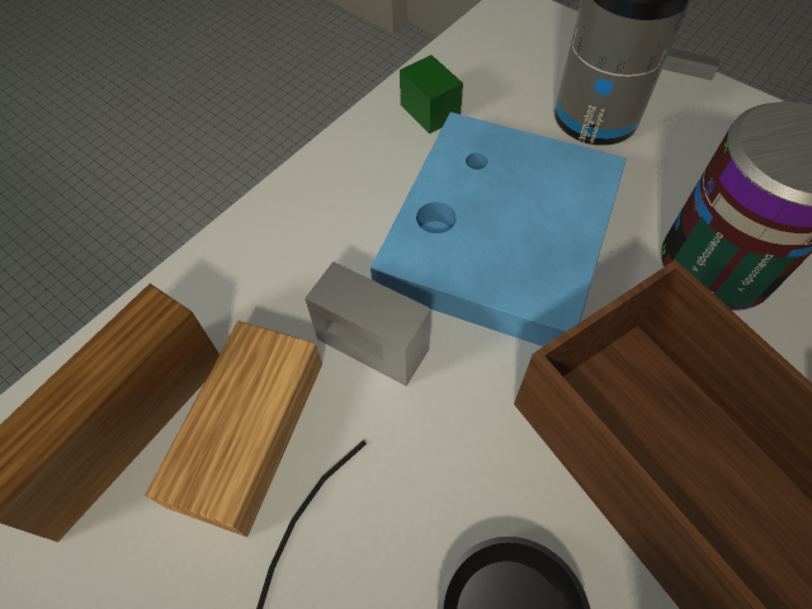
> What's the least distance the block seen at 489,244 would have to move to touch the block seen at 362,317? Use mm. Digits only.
19
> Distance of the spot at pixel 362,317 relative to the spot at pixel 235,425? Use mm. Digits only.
89
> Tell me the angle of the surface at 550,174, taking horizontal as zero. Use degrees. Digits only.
0
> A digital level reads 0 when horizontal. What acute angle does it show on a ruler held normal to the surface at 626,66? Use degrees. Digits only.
0
